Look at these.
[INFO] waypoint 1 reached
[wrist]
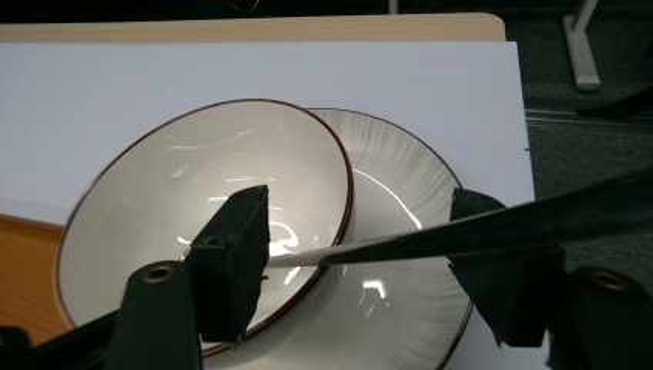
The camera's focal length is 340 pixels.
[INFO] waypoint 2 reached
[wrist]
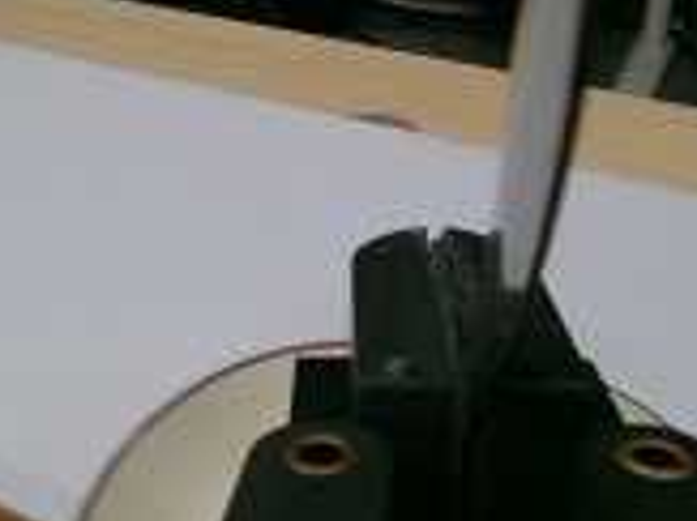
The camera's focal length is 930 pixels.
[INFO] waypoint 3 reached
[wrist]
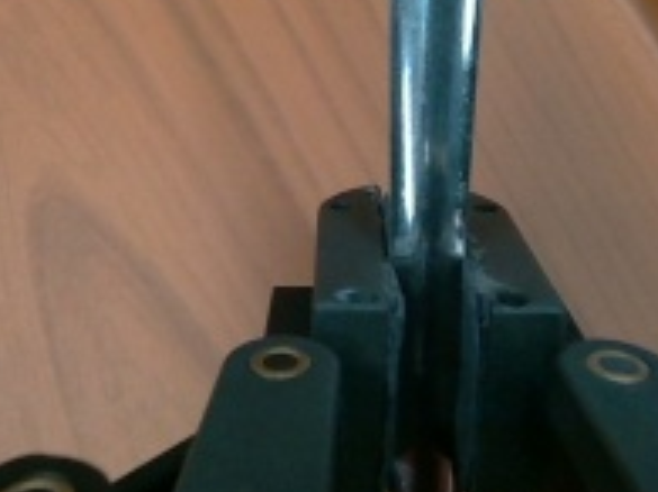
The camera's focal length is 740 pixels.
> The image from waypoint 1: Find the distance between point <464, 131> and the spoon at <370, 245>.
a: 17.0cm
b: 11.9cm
a
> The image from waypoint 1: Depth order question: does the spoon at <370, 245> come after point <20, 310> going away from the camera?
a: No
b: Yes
a
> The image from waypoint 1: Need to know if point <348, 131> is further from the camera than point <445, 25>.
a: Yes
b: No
b
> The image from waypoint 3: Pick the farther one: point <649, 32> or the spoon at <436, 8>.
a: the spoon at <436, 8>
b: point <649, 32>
b
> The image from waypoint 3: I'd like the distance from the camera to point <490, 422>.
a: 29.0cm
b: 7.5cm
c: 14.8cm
b
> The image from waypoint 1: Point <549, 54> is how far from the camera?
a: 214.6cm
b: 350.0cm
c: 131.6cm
c
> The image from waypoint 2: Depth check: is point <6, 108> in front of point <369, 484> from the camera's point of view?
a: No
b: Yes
a
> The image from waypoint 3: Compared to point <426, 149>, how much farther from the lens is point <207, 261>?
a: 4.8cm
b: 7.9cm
a
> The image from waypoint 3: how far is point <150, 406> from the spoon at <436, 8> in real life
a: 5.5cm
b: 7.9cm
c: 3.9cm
b
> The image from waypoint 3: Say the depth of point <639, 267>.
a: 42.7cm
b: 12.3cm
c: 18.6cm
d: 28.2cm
b
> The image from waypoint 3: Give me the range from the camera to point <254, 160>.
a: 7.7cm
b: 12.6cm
b
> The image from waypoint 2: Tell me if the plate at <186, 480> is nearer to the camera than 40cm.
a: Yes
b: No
a
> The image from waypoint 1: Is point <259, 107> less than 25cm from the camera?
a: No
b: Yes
b
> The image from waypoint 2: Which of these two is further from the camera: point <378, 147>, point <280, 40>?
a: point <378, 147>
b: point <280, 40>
b
